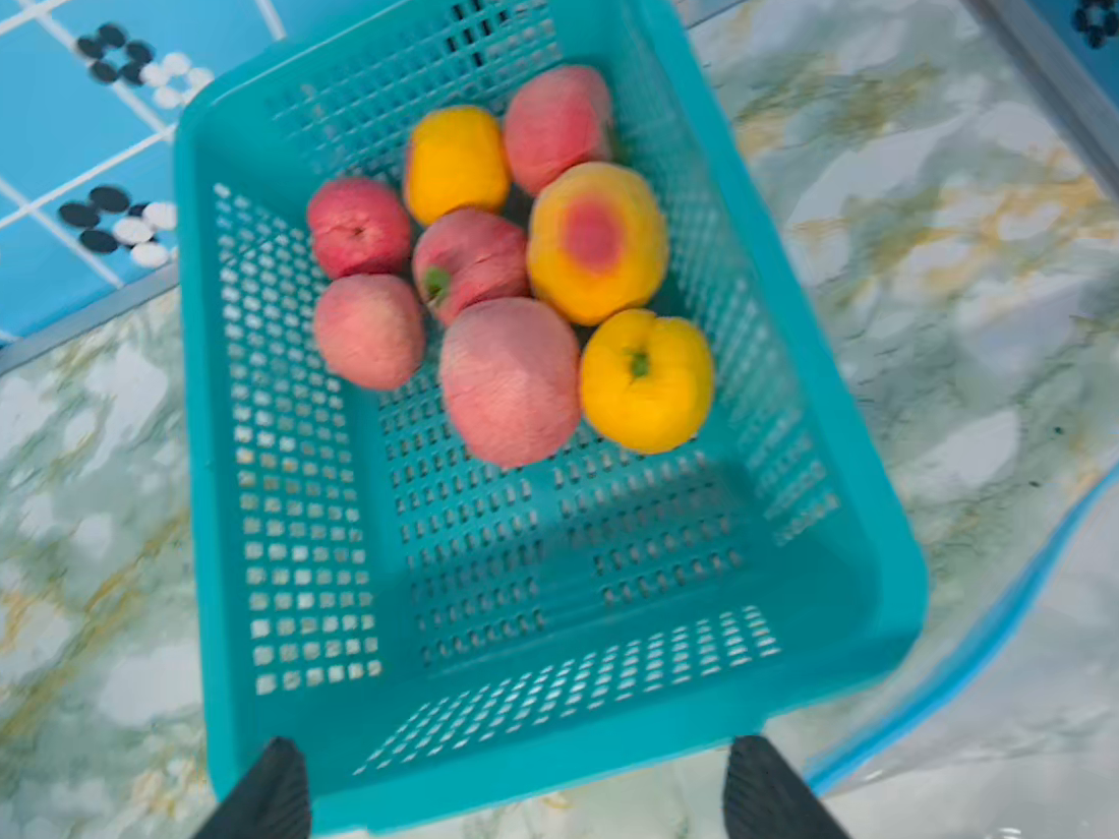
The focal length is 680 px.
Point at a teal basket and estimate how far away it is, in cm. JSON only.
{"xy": [489, 637], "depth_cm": 34.6}
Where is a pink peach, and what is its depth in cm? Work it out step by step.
Location: (367, 322)
Edge pixels: (313, 332), (424, 332)
Size in the image = 424 - 313 = 111 px
True size ≈ 5.9 cm
Distance = focal length × true size / size in the image = 680 × 5.9 / 111 = 36.1 cm
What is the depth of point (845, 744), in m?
0.290
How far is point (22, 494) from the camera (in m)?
0.469
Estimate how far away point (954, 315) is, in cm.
33.1
